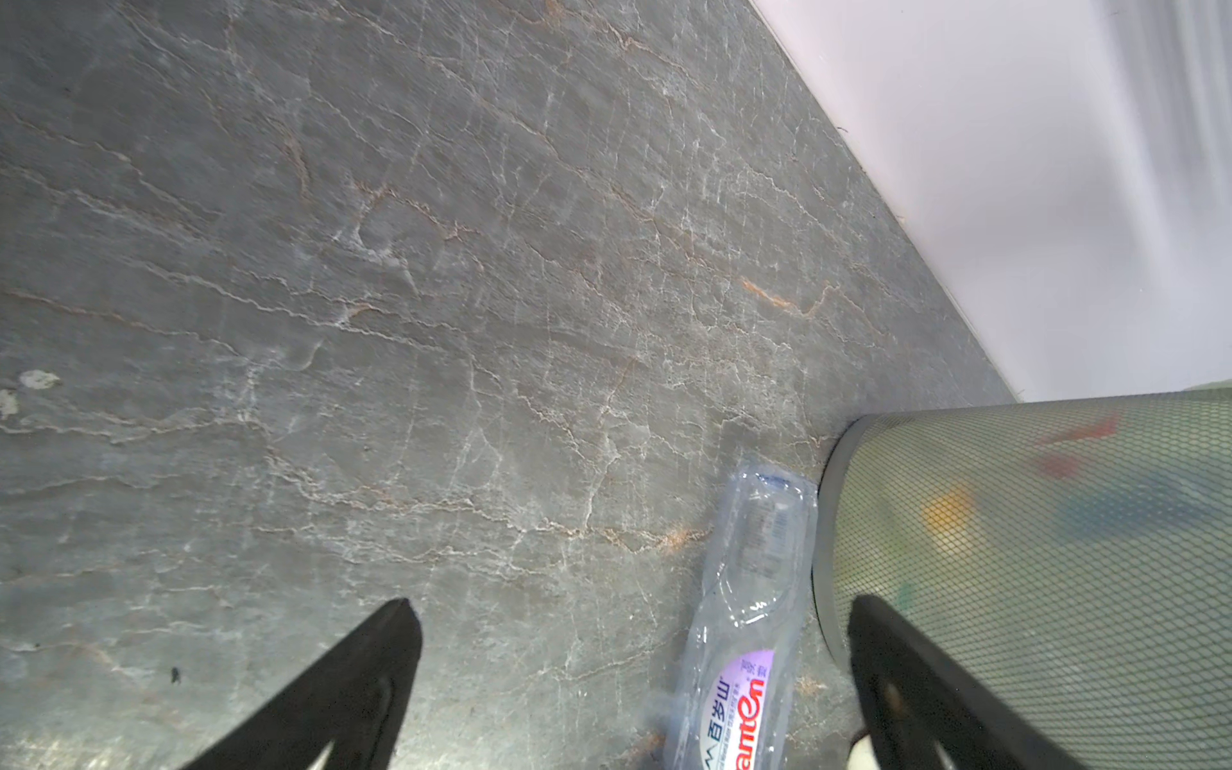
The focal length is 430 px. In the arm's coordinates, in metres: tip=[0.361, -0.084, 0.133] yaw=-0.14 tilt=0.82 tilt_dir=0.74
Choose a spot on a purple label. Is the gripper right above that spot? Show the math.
Purple label: at (733, 707)
Where the gripper would land: (465, 534)
Gap right in the picture ≈ 0.115 m
Gap up in the picture ≈ -0.081 m
Picture right, in the arm's axes = (cos(yaw), sin(yaw)) = (cos(-0.14), sin(-0.14)) = (0.990, -0.140)
Picture up, in the arm's axes = (-sin(yaw), cos(yaw)) = (0.140, 0.990)
Move = gap right · picture right + gap up · picture up = 0.115 · (0.990, -0.140) + (-0.081) · (0.140, 0.990) = (0.103, -0.096) m
Target = tip + move = (0.361, -0.084) + (0.103, -0.096) = (0.464, -0.180) m
Distance to move = √(0.103² + (-0.096)²) = 0.141 m
Lined up (within 0.02 m)? 0.141 ≥ 0.02, so no
